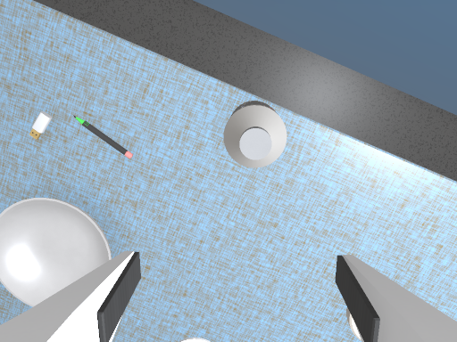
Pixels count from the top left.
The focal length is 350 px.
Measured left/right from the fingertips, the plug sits 26.6 cm to the left.
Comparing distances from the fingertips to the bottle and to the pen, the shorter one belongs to the bottle.
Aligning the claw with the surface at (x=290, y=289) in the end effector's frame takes 7.8 cm to the right and 22.8 cm down.
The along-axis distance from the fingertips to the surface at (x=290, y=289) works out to 34.5 cm.
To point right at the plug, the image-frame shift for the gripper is up.
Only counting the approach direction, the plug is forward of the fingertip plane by 34.4 cm.
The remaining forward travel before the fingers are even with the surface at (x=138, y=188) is 35.1 cm.
